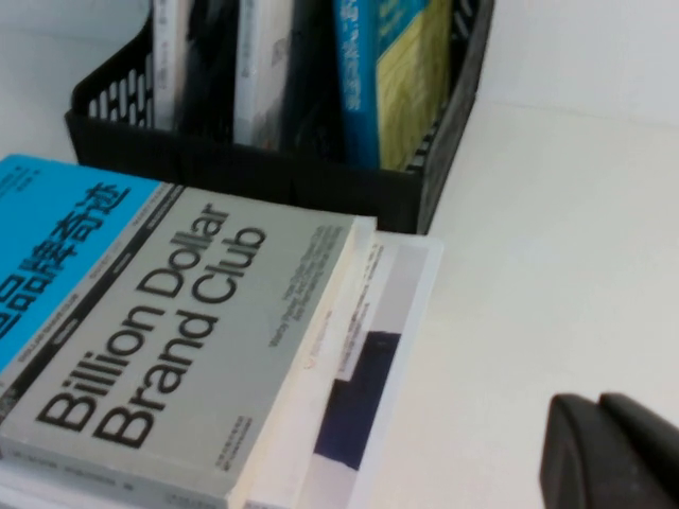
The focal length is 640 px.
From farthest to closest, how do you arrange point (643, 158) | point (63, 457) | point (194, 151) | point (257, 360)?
point (643, 158), point (194, 151), point (257, 360), point (63, 457)

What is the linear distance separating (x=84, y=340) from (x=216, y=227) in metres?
0.097

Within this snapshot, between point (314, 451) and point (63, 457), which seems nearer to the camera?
point (63, 457)

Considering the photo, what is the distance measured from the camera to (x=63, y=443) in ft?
0.886

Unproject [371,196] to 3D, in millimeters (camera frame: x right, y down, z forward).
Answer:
(22, -45, 401)

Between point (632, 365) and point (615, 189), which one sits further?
point (615, 189)

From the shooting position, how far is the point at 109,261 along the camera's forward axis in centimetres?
34.8

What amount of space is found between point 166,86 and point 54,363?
228mm

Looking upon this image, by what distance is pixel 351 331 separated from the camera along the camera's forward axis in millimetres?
356

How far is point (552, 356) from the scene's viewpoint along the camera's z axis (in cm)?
40.3

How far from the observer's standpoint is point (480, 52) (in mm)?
536

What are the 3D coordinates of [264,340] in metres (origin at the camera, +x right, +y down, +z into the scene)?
(-0.035, 0.035, 0.308)

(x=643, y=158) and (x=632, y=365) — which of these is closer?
(x=632, y=365)

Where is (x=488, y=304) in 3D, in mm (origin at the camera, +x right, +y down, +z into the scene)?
(102, 24, 433)

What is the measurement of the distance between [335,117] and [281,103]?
0.043 meters

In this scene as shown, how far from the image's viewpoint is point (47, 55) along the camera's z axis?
2.250 feet

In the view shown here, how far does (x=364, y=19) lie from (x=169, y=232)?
173mm

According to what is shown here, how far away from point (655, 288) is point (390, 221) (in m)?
0.192

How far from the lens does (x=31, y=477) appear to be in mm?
287

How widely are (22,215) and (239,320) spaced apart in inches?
6.11

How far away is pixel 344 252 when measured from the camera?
355mm

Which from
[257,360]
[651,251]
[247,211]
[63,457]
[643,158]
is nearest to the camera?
[63,457]

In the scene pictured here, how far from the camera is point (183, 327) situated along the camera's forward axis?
315 mm
